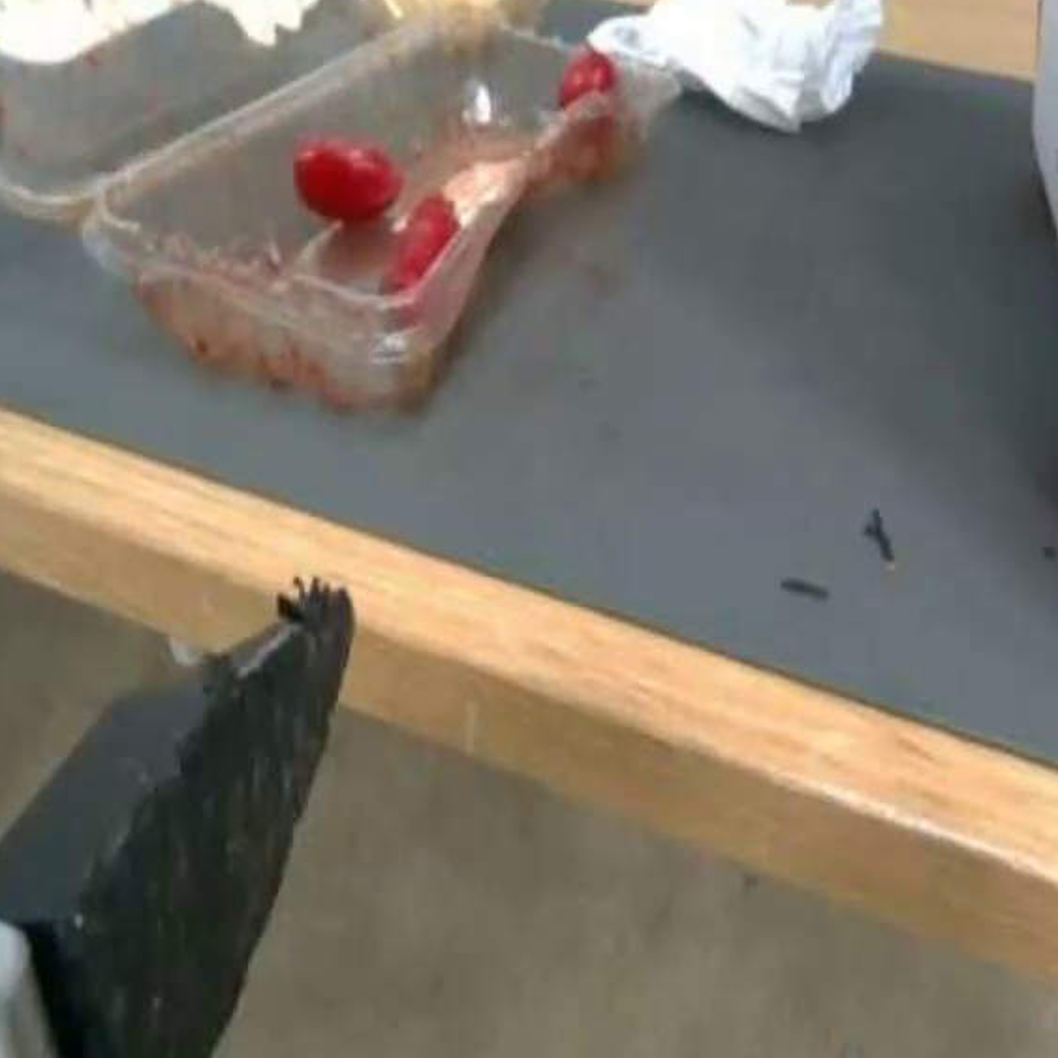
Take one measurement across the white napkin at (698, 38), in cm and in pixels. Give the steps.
Real size ~ 13.6 cm
Opposite edges: (591, 38), (876, 38)
Size in the image = 876 - 591 = 285 px
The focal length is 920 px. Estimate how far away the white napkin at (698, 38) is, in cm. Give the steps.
Depth = focal length * real size / size in the image = 920 * 13.6 / 285 = 43.9 cm
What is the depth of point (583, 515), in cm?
23.1
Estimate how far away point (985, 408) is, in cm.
27.5
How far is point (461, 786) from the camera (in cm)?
119.4
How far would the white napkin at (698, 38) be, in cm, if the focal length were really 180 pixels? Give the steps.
Depth = focal length * real size / size in the image = 180 * 13.6 / 285 = 8.6 cm
